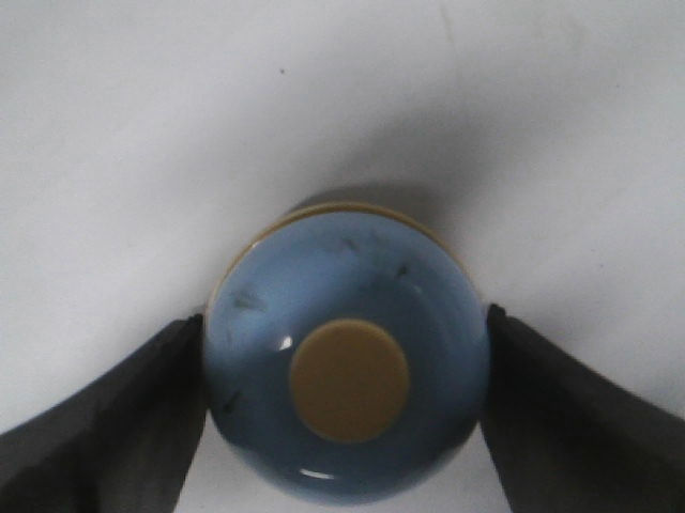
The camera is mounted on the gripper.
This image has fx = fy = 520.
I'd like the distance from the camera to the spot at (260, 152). From the viewpoint of this photo, the spot at (260, 152) is 0.135 metres away.
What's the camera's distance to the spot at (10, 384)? Judging by eye, the spot at (10, 384) is 0.132 metres from the camera.
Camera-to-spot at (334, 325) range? From where the picture was taken, the spot at (334, 325) is about 0.088 metres away.
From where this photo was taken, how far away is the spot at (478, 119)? The z-distance from the camera to the spot at (478, 119) is 0.137 metres.
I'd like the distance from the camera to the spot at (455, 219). The camera is separated from the spot at (455, 219) by 0.136 metres.
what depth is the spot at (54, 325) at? In this image, the depth of the spot at (54, 325) is roughly 0.132 metres.
